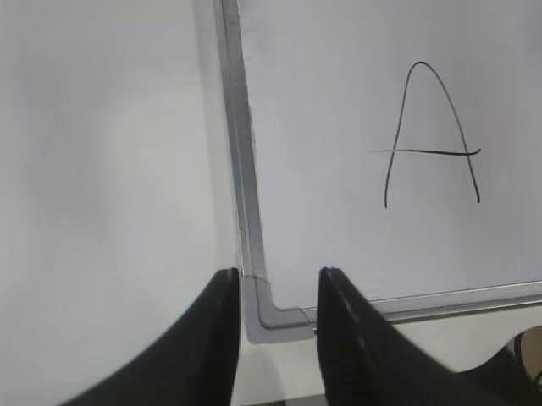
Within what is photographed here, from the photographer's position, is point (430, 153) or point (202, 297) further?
point (430, 153)

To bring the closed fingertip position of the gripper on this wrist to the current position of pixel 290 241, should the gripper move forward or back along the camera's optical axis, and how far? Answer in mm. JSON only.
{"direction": "forward", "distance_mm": 179}

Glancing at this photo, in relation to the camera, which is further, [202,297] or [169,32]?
[169,32]

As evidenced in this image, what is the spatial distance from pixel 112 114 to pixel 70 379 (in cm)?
18.5

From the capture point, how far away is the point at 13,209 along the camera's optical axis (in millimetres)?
293

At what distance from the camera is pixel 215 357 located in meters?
0.079

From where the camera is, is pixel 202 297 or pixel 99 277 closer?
pixel 202 297

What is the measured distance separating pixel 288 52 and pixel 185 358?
10.65 inches

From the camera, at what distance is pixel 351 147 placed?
307 mm

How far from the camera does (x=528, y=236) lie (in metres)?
0.312

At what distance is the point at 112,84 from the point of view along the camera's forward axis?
1.003ft

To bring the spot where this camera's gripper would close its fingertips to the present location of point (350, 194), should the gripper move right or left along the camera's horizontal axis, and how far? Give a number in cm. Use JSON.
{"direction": "right", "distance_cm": 5.6}

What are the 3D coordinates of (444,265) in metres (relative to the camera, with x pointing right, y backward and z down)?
(0.126, -0.305, 0.055)

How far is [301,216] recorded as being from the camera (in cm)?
30.1

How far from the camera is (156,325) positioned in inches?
11.45

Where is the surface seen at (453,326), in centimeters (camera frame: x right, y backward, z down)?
(13.1, -30.3, 9.9)

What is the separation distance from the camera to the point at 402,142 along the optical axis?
0.310 meters

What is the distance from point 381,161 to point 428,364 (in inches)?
9.68

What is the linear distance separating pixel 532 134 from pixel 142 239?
0.299 meters

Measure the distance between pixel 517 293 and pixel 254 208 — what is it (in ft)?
0.669

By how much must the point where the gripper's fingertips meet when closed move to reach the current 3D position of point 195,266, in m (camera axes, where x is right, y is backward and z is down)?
(-0.056, -0.176, 0.024)

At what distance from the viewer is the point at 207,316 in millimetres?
88

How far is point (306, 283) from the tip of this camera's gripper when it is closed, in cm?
18.3

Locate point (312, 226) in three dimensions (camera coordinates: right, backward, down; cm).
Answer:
(3.0, -30.1, 2.7)

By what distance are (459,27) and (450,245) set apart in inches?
6.48
